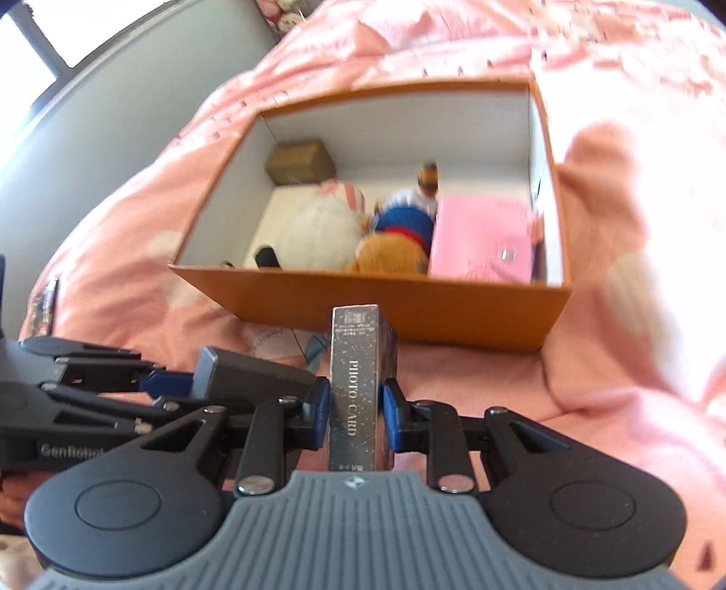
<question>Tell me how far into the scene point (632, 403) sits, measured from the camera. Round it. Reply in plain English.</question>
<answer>Relative to the camera, point (632, 403) sits at a depth of 15 cm.</answer>
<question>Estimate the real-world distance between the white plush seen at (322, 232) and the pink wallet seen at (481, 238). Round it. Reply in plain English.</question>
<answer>A string stretched from the white plush seen at (322, 232) to the pink wallet seen at (481, 238) would measure 13 cm.</answer>
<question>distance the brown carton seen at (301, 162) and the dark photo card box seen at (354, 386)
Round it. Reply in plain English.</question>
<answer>The 3D distance between the brown carton seen at (301, 162) and the dark photo card box seen at (354, 386) comes to 29 cm.</answer>
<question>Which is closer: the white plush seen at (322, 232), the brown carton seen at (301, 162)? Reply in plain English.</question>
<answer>Out of the white plush seen at (322, 232) and the brown carton seen at (301, 162), closest to the camera is the white plush.</answer>
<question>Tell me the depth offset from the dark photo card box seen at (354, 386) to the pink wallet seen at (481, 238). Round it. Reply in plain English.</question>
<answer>Seen from the camera, the pink wallet seen at (481, 238) lies further off than the dark photo card box seen at (354, 386) by about 11 cm.</answer>
